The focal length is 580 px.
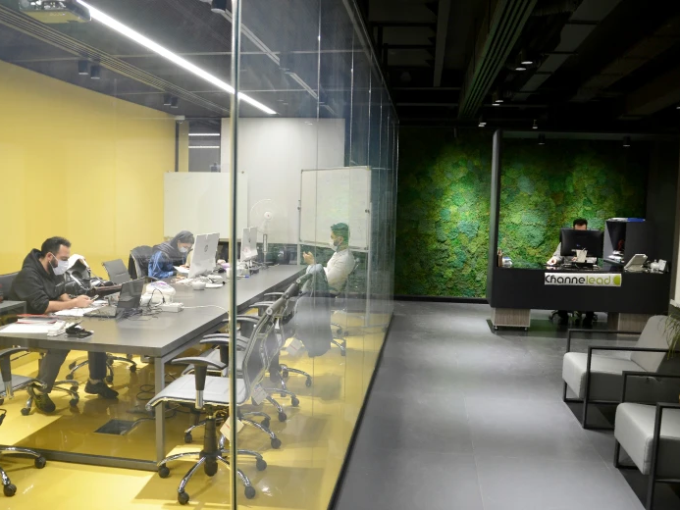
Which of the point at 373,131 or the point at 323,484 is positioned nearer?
the point at 323,484

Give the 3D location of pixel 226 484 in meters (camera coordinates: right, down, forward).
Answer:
(-0.66, 1.34, 3.39)

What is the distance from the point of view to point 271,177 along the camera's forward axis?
195 centimetres

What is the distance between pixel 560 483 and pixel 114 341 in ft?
9.55

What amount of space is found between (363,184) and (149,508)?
2.65 m

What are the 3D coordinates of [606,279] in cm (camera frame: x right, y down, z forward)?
(390, 35, 846)

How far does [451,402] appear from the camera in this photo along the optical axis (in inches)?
209

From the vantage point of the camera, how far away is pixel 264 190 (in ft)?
6.17

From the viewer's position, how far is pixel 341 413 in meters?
3.60

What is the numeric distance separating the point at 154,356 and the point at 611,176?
9.94 m

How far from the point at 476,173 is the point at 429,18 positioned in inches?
192

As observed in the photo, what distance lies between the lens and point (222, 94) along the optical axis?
1.90 meters

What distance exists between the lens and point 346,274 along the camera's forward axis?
3.61 m

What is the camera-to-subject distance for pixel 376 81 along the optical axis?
5.63m

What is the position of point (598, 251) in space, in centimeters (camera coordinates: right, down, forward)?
(406, -5, 912)

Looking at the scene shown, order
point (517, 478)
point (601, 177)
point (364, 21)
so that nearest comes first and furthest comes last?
point (517, 478), point (364, 21), point (601, 177)

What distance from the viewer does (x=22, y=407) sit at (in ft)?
8.08

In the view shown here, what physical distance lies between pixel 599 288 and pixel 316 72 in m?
7.14

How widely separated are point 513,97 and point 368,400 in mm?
6190

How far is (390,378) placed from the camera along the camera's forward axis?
238 inches

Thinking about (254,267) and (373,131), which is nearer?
(254,267)

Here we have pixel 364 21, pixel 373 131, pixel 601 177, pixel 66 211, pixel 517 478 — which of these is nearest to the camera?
pixel 66 211

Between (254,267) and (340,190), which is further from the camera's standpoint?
(340,190)
